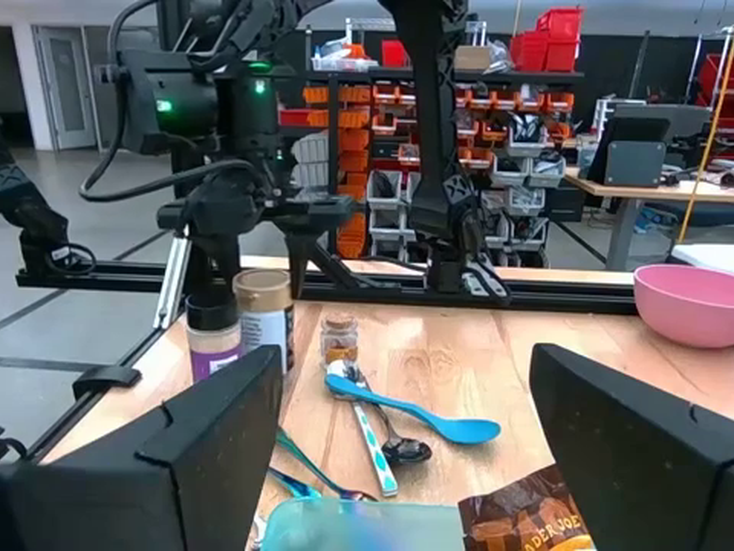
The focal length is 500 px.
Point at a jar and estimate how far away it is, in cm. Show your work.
Location: (266, 322)
Opposite edges: (241, 322), (292, 321)
Apparent span = sqrt((292 - 241)^2 + (322 - 321)^2) = 51 px
Actual span ≈ 4.8 cm
Depth = focal length * actual span / apparent span = 500 * 4.8 / 51 = 47.1 cm
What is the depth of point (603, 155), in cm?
209.2
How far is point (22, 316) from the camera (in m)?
2.517
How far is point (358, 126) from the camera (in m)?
2.469
